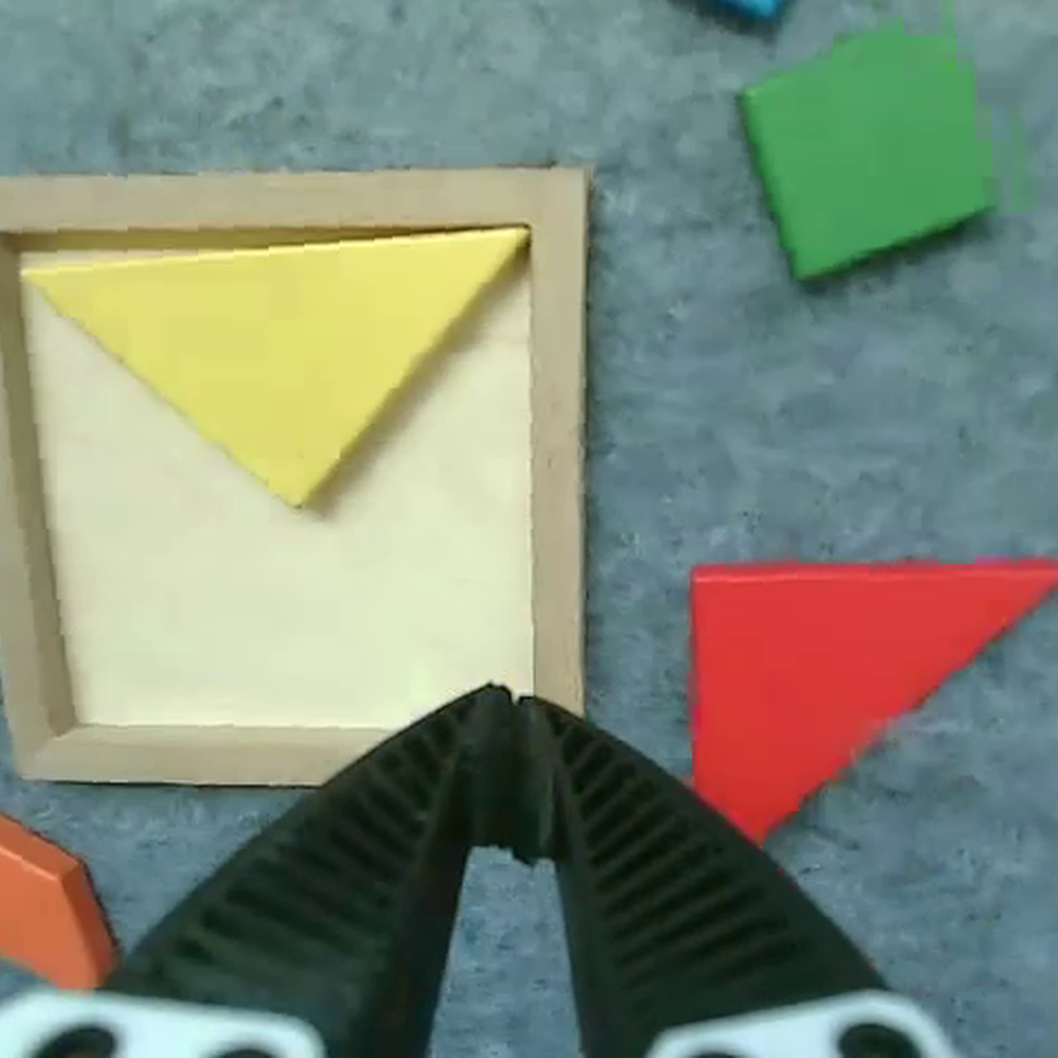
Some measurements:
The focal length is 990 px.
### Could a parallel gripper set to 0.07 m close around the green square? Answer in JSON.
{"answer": true}

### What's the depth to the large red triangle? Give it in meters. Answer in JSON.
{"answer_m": 0.187}

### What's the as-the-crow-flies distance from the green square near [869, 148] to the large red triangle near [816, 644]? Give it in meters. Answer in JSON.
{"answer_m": 0.088}

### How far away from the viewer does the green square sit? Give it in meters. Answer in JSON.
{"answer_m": 0.167}

